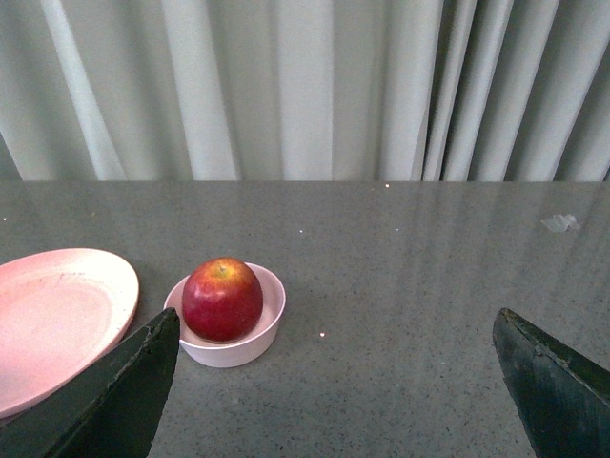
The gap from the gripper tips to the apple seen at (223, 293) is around 259mm.
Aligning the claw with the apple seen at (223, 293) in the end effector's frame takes 83mm left and 150mm down.
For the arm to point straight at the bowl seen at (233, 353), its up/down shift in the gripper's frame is 201mm down.
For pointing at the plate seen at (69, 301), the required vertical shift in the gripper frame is down.
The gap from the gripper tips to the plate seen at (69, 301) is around 443mm.
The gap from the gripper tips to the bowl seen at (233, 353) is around 274mm.
